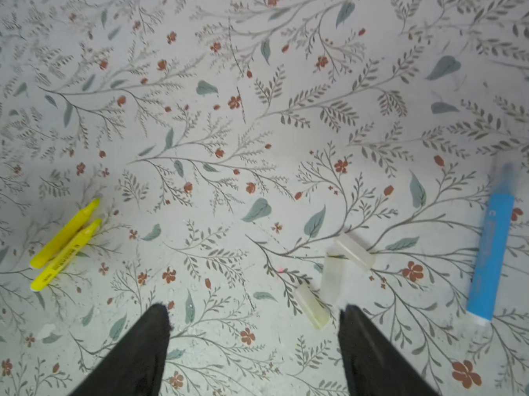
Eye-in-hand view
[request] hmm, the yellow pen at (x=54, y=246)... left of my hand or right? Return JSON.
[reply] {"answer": "left"}
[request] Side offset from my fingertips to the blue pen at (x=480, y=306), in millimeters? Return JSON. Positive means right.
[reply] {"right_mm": 175}
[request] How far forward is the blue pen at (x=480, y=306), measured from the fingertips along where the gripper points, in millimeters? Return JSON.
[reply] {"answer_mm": 78}
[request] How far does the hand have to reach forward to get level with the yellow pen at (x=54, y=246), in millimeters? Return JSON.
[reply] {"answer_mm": 202}
